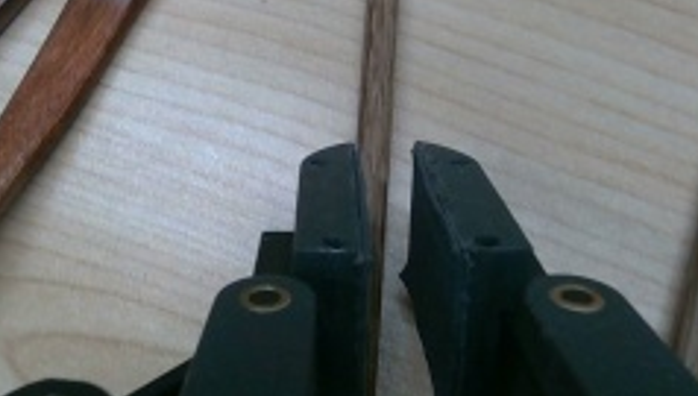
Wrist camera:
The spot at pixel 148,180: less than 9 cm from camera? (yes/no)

no

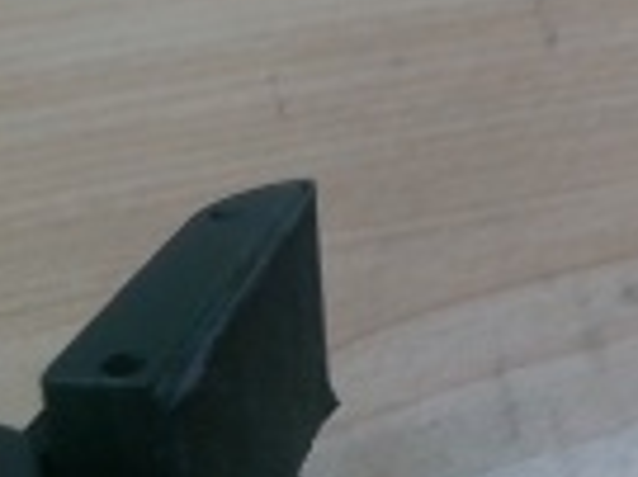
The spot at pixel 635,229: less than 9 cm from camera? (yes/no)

no

